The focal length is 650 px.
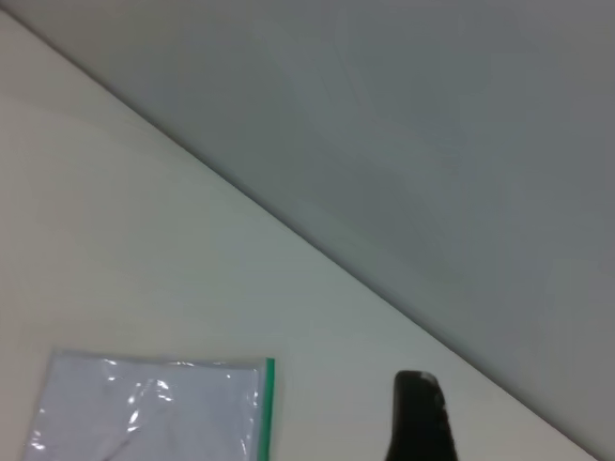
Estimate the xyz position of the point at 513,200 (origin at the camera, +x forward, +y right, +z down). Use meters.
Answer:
(0.563, 0.178, -0.026)

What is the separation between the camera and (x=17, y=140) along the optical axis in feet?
2.789

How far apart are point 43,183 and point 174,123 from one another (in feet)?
0.604

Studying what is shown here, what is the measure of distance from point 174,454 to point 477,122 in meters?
0.430

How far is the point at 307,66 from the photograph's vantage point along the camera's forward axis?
62.7 cm

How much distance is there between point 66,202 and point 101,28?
23.0 cm

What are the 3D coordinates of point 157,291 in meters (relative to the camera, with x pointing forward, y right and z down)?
(0.756, -0.174, 0.071)

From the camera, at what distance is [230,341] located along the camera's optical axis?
2.409 ft

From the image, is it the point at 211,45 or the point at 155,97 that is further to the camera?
the point at 155,97

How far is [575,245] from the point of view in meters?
0.551

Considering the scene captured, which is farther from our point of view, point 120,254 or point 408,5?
point 120,254

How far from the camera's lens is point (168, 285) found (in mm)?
763

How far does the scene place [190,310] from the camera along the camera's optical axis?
748 millimetres

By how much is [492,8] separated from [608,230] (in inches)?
7.83

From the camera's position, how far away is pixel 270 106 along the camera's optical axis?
711 millimetres

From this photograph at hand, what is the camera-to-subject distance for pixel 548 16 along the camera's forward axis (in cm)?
43.6

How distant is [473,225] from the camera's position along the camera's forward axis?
61.8cm

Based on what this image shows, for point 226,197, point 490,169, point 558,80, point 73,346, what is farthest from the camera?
point 226,197

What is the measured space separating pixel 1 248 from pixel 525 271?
57.2 centimetres

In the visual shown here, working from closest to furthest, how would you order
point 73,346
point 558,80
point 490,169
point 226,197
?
point 558,80, point 490,169, point 73,346, point 226,197

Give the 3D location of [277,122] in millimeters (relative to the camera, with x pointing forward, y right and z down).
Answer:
(721, -33, -120)

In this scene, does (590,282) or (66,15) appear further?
(66,15)

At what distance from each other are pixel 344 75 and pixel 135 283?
34.8 cm
